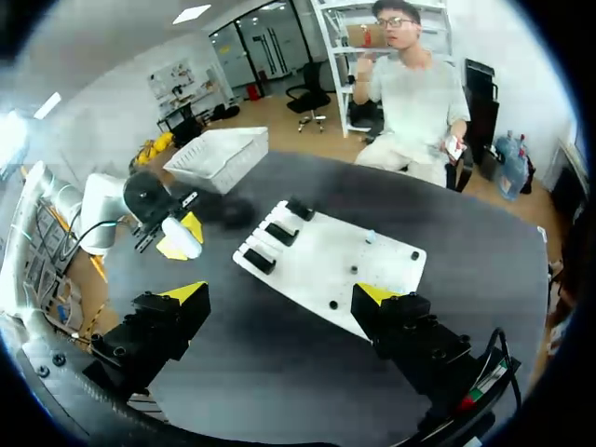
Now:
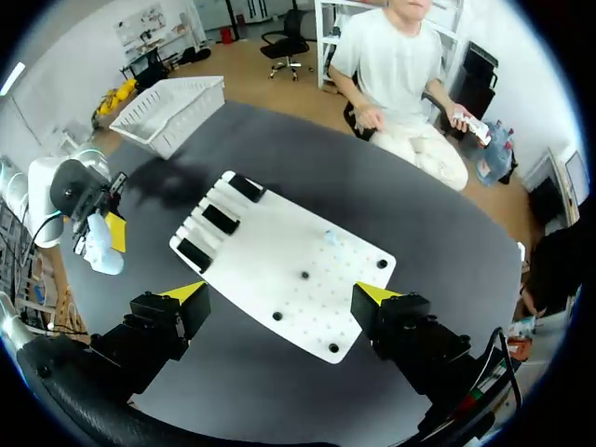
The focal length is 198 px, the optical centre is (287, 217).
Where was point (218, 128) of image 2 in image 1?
[268, 170]
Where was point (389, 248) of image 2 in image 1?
[420, 244]
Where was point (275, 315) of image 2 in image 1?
[331, 303]
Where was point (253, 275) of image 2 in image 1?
[310, 274]
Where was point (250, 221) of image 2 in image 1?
[304, 234]
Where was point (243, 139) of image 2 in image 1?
[291, 177]
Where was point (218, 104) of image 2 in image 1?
[264, 152]
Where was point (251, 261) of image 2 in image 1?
[308, 263]
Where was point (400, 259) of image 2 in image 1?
[430, 252]
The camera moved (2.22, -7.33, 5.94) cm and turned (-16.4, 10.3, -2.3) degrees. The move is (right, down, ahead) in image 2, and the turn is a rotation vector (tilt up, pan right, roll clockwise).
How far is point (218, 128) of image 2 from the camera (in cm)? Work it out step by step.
Same point in image 1: (268, 170)
Lens distortion: too large to triangulate
Depth ≈ 38.7 cm
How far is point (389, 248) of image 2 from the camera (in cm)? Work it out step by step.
Same point in image 1: (420, 244)
Lens distortion: too large to triangulate
Depth ≈ 24.7 cm
